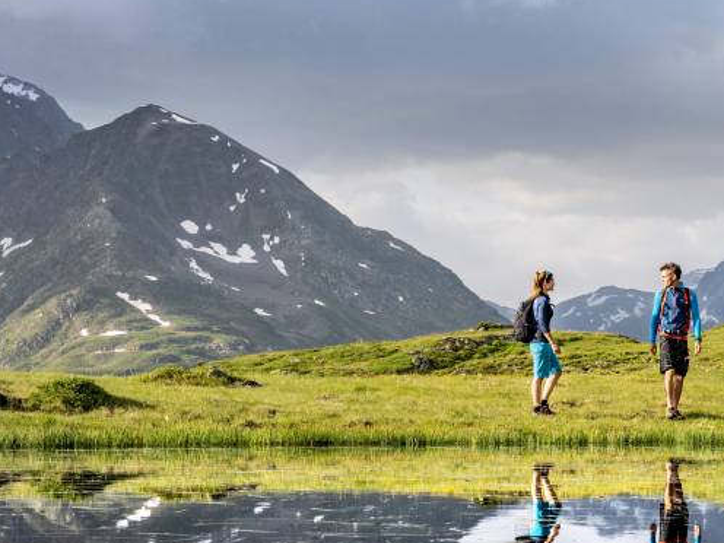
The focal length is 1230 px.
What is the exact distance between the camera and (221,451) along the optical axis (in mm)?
33813

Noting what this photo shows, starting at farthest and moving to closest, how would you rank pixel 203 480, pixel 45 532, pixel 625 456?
1. pixel 625 456
2. pixel 203 480
3. pixel 45 532

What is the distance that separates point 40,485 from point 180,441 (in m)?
12.8

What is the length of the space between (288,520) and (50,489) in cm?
635

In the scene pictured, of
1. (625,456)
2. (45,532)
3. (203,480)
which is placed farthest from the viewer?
(625,456)

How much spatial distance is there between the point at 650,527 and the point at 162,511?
264 inches

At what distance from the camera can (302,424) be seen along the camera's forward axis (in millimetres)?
37179

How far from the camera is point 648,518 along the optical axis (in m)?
16.0

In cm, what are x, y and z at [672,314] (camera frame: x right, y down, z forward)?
(804, 111, 3132)

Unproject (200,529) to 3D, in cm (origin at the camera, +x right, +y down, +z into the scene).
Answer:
(-191, 312, 1509)

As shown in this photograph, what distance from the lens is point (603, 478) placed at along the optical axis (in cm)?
2311

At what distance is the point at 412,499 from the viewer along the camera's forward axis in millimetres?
19326

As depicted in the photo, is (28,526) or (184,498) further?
(184,498)

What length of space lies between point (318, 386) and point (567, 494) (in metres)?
34.0

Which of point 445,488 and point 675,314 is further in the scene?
point 675,314

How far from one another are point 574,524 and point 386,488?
6.52 meters

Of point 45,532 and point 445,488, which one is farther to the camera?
point 445,488

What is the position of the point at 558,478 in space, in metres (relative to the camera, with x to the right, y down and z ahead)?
(3.80, 4.02, 23.50)

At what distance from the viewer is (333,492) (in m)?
20.6

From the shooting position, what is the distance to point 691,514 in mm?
16373

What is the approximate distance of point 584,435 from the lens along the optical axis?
3361cm

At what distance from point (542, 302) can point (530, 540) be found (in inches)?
730

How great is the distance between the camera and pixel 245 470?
26.1 meters
